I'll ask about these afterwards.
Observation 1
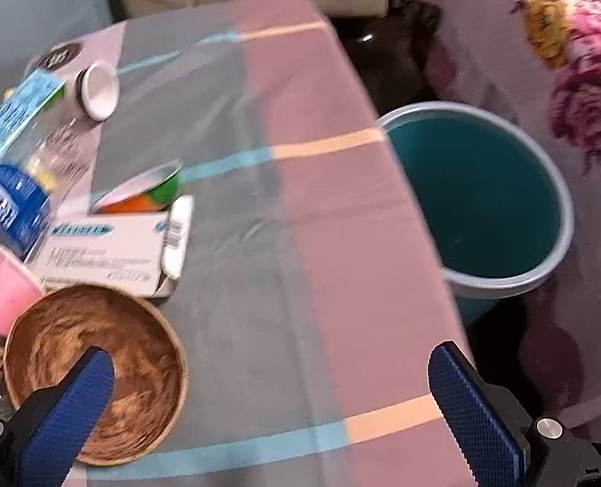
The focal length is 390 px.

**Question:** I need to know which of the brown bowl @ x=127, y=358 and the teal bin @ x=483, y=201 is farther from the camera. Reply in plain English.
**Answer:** The teal bin, it's more distant.

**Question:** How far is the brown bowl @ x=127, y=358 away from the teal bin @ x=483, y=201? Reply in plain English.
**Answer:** The distance is about 18.1 in.

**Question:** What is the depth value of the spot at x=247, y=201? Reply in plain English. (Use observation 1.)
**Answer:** Somewhere near 10.8 in.

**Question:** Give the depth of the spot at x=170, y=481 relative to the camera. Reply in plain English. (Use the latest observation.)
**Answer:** It's roughly 6.9 in from the lens.

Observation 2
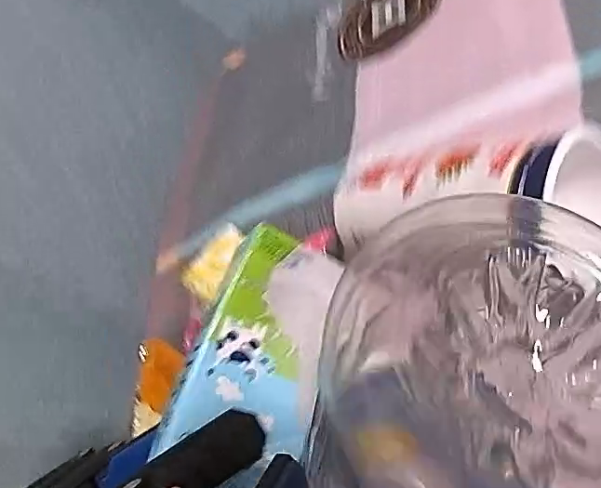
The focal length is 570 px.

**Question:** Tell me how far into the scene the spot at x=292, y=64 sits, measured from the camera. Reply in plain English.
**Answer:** Estimated at 15.9 in.

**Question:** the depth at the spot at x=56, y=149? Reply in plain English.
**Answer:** Roughly 16.7 in.

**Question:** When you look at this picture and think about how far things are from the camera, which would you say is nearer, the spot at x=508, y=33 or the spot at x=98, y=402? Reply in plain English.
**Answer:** It's the spot at x=508, y=33.

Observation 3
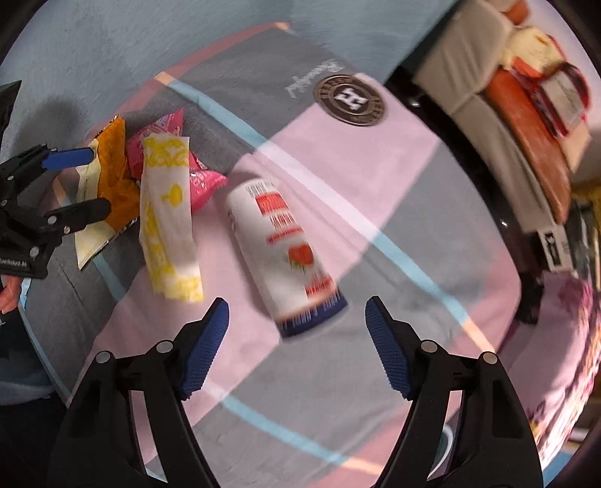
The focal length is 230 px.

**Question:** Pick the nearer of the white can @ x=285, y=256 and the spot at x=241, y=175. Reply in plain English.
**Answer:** the white can @ x=285, y=256

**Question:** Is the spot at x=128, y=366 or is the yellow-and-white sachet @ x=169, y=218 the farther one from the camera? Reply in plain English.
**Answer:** The yellow-and-white sachet @ x=169, y=218 is the farther one.

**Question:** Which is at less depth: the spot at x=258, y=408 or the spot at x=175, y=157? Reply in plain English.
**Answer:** The spot at x=175, y=157 is in front.

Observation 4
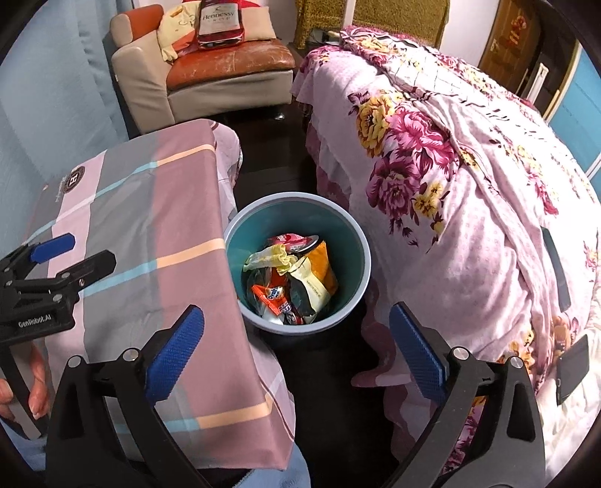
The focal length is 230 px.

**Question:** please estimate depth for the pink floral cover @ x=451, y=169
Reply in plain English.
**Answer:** 10.9 in or so.

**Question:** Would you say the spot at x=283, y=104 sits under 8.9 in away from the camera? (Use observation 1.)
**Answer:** no

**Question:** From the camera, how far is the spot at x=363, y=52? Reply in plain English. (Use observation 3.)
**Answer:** It's about 17.8 in away.

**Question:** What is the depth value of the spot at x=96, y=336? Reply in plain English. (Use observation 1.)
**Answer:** Roughly 8.1 in.

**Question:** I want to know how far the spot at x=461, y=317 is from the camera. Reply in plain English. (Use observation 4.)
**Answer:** That's 9.0 in.

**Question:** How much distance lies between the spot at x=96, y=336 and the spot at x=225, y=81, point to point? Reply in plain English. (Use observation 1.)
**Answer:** I'd say 10.7 in.

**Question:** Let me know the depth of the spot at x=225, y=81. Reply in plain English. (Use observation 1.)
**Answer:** About 14.1 in from the camera.

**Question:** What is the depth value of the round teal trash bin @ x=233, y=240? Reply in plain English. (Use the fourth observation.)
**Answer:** Somewhere near 14.7 in.

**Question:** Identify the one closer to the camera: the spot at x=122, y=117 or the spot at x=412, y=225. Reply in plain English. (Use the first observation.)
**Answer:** The spot at x=412, y=225 is nearer.

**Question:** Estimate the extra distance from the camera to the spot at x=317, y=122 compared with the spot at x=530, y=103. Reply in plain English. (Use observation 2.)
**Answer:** By about 4.4 in.

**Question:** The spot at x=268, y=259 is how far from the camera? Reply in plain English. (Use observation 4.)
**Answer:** Roughly 14.5 in from the viewpoint.

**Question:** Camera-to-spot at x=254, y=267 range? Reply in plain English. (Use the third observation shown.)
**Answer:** Estimated at 6.0 in.

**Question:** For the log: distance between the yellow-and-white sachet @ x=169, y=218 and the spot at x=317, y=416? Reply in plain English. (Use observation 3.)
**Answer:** Close to 8.5 in.

